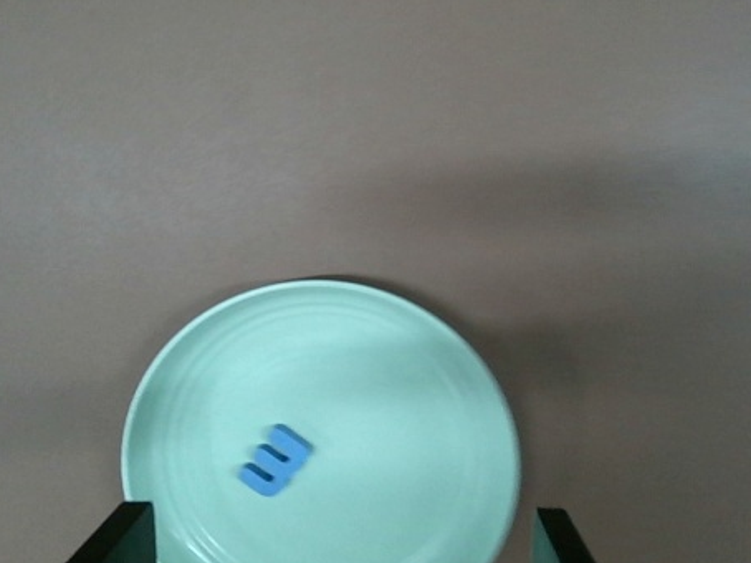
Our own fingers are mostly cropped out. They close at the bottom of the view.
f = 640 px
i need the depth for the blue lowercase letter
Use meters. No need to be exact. Roughly 0.34 m.
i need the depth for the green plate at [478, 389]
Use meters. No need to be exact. Roughly 0.32 m.
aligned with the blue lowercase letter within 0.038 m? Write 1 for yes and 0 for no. 0
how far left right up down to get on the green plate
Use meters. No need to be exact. 0.06 m to the right, 0.00 m up.
